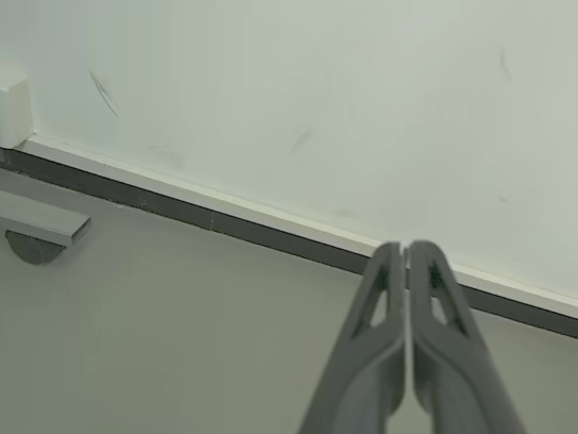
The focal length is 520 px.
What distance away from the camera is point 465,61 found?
552 millimetres

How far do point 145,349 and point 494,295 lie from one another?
1.549 ft

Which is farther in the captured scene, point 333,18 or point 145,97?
point 145,97

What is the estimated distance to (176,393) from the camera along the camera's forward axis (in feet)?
1.962

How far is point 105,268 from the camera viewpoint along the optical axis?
2.357ft

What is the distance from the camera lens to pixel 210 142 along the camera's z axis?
0.714m

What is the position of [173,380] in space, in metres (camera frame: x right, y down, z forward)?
(-0.125, 0.183, 0.610)

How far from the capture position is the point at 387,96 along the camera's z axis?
0.603 metres

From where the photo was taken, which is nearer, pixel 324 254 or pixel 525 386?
pixel 525 386

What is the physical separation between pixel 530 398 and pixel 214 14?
0.620 m

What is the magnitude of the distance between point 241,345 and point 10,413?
23.8 cm

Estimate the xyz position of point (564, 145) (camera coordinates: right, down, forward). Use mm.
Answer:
(328, -87, 570)

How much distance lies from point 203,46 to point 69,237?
0.270 m

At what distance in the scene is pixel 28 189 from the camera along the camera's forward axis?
2.582 ft

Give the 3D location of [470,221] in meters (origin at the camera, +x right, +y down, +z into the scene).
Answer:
(0.244, 0.007, 0.669)

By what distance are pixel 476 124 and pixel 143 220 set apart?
0.487 meters

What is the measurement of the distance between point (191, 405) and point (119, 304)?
16.5 cm

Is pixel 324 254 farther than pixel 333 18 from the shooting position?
Yes

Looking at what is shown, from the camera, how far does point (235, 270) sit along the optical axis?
0.749 metres

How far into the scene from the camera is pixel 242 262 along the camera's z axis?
2.503ft

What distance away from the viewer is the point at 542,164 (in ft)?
1.941
